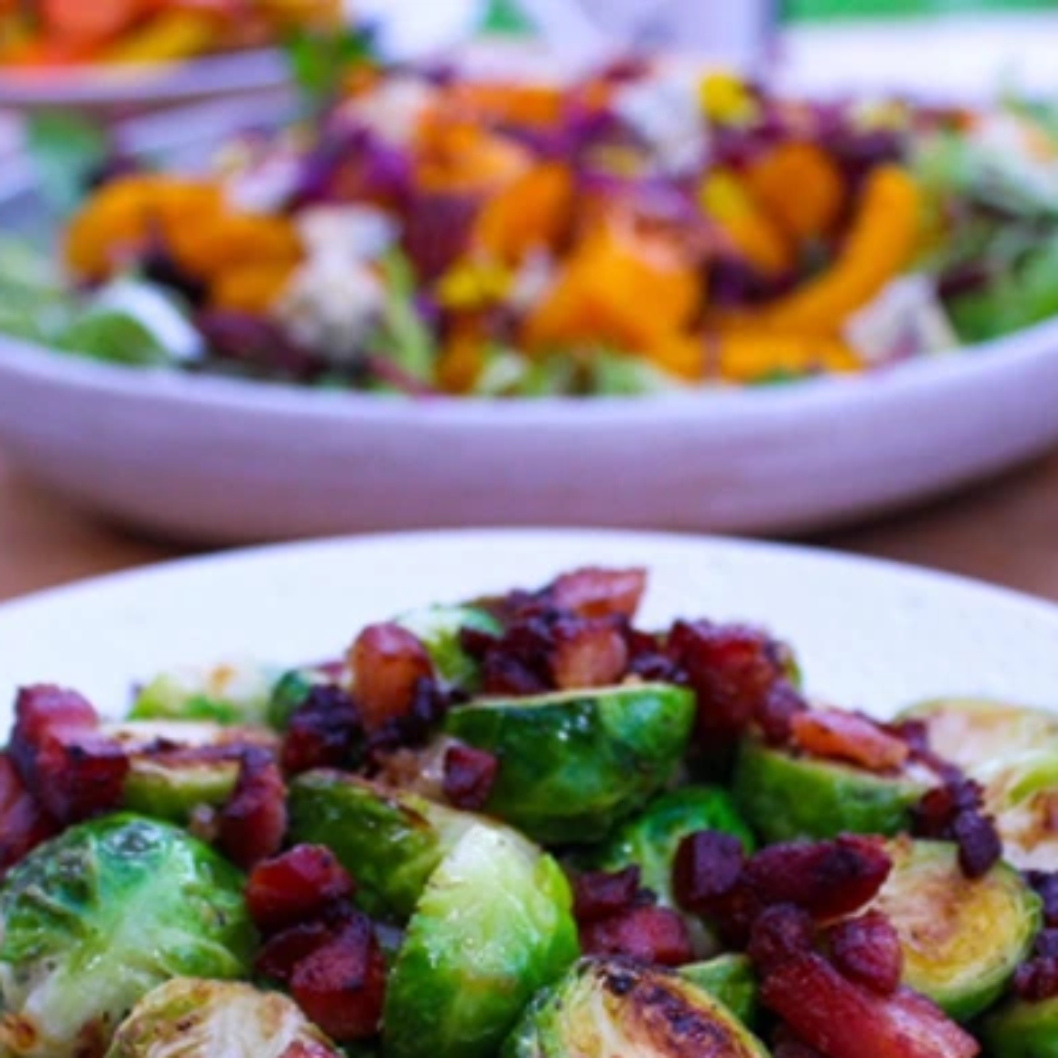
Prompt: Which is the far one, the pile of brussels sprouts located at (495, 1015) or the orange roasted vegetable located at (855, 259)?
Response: The orange roasted vegetable.

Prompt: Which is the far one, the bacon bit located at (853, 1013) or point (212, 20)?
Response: Point (212, 20).

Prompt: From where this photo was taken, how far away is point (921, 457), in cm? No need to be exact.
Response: 57 centimetres.

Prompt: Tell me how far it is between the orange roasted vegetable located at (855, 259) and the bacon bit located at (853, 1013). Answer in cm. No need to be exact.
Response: 31 centimetres.

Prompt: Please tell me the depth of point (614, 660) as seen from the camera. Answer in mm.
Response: 429 millimetres.

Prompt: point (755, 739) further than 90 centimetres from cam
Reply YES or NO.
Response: NO.

